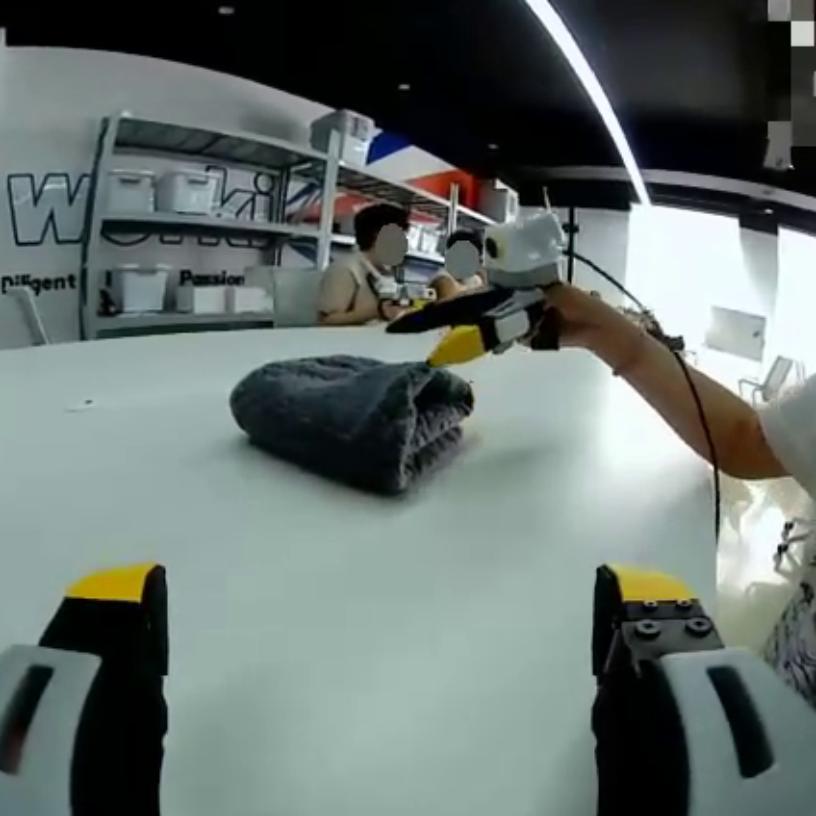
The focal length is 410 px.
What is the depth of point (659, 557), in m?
0.22
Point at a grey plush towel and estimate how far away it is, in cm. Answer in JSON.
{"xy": [366, 422], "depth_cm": 28.7}
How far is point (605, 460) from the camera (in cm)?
39.0
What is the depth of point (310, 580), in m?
0.19
